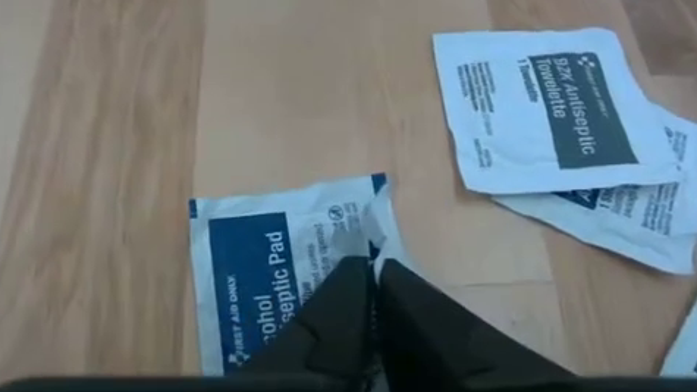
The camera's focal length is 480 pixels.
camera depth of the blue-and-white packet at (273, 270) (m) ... 0.103
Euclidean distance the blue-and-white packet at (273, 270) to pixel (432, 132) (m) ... 0.052
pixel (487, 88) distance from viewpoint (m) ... 0.124
